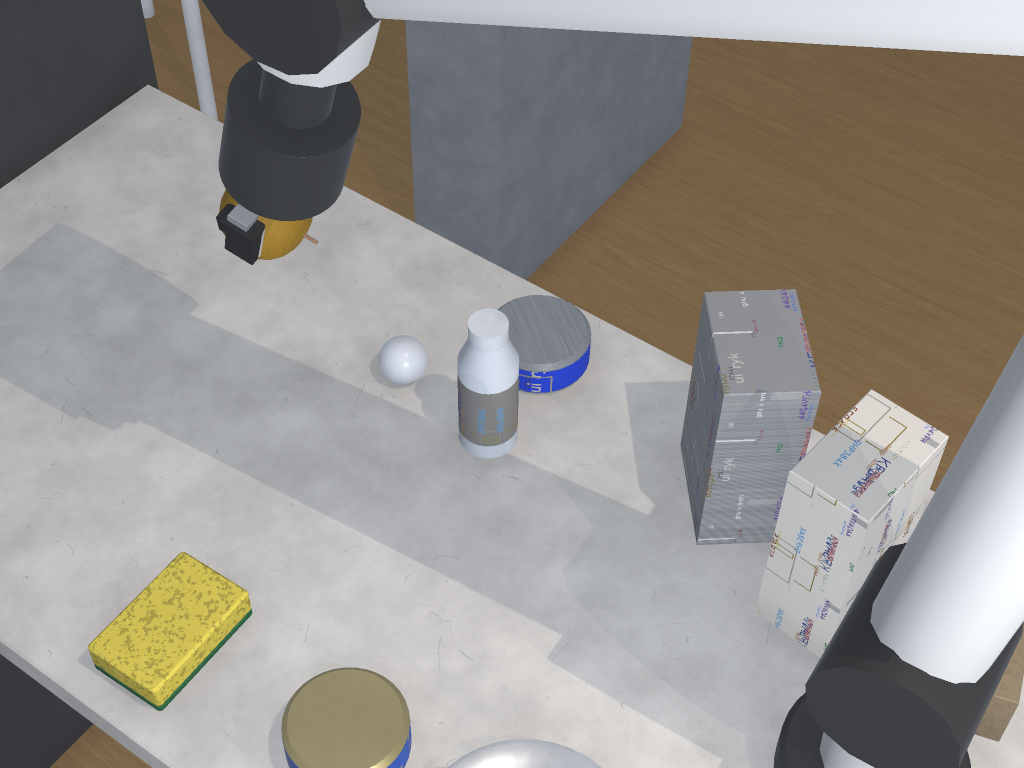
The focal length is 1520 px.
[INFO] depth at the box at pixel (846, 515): 96.5 centimeters
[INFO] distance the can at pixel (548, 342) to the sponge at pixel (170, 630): 37.8 centimeters
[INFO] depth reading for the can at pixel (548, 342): 123.0 centimeters
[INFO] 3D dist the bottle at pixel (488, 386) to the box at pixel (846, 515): 29.4 centimeters
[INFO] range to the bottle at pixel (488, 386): 113.1 centimeters
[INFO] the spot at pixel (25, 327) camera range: 128.1 centimeters
